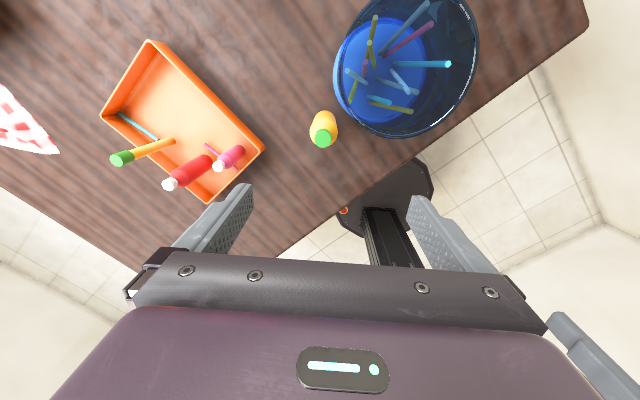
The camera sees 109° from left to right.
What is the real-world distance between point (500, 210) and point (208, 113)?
170.9cm

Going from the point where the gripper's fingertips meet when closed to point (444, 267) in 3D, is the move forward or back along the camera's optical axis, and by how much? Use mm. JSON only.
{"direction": "back", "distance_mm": 53}

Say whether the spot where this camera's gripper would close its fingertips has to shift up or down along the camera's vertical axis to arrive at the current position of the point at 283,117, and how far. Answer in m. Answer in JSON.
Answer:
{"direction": "up", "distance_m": 0.199}

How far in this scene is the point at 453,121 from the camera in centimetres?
54.0

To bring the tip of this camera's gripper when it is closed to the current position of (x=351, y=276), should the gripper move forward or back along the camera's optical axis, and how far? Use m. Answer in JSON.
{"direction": "back", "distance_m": 0.092}

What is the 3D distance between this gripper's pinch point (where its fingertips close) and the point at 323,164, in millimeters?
445

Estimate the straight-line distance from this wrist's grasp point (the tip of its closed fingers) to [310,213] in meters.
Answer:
0.505

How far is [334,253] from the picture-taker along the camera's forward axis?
166.3cm

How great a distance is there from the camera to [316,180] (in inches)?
24.38

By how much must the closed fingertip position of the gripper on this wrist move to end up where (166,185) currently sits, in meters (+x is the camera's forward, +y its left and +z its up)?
(0.294, 0.314, 0.030)

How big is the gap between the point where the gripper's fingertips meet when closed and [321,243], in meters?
1.495

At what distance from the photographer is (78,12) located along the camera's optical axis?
1.546 ft

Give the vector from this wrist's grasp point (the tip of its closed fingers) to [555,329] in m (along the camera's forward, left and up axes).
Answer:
(0.057, -0.219, -0.123)

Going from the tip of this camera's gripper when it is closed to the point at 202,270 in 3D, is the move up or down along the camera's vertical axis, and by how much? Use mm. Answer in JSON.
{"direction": "down", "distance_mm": 20}

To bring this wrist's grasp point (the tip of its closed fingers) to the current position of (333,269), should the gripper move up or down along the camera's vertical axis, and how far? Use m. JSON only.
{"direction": "down", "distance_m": 0.021}

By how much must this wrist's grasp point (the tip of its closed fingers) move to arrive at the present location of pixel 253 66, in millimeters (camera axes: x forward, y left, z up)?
(340, 154, 294)

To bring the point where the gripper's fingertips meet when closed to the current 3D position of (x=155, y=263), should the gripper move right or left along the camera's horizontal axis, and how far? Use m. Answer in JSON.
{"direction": "left", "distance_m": 0.068}

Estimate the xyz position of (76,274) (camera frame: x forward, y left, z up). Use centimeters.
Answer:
(184.9, 196.2, -60.0)

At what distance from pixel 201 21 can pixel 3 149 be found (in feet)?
2.155

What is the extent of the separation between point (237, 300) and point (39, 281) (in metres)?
3.016
